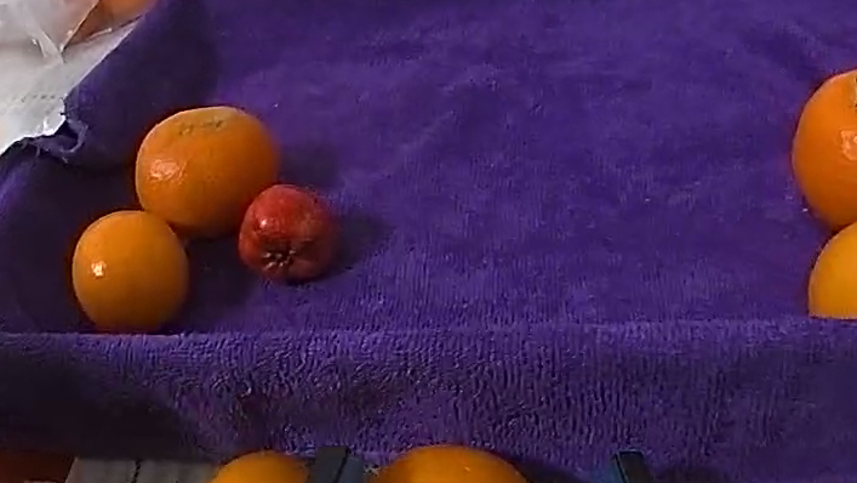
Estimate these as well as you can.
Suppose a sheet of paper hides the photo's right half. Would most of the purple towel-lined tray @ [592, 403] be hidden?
yes
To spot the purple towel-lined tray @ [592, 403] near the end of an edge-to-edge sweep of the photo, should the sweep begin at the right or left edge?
left
